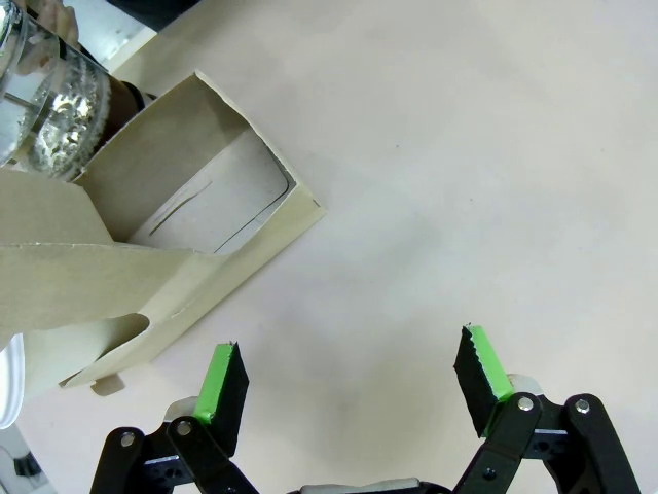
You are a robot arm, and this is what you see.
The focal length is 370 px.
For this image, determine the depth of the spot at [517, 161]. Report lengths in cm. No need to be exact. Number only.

23

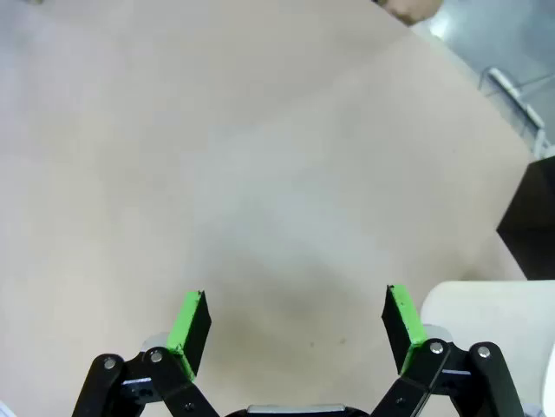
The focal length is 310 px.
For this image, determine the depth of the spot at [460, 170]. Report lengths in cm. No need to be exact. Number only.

28

